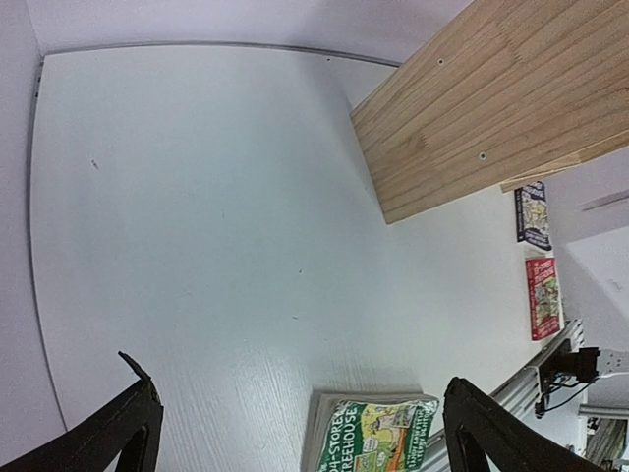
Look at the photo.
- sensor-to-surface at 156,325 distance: 35.5 centimetres
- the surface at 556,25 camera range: 21.5 centimetres
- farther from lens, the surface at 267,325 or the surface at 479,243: The surface at 479,243
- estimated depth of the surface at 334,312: 45.3 centimetres
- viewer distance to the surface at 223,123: 44.6 centimetres
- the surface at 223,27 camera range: 45.5 centimetres
